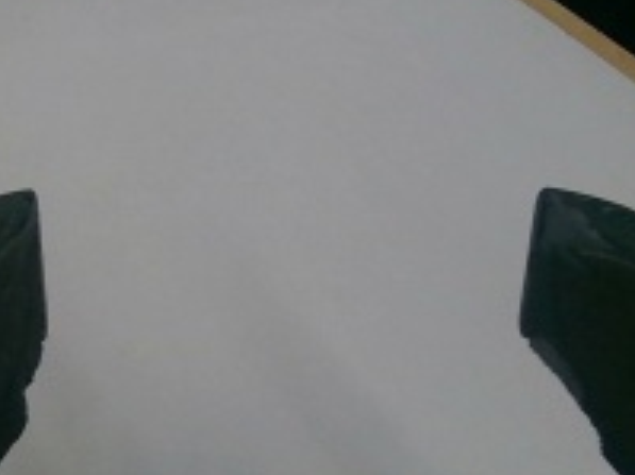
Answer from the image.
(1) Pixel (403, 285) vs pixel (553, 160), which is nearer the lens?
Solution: Pixel (403, 285)
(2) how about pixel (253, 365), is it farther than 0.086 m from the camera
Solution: Yes
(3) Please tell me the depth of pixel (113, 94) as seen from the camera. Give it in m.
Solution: 0.240 m
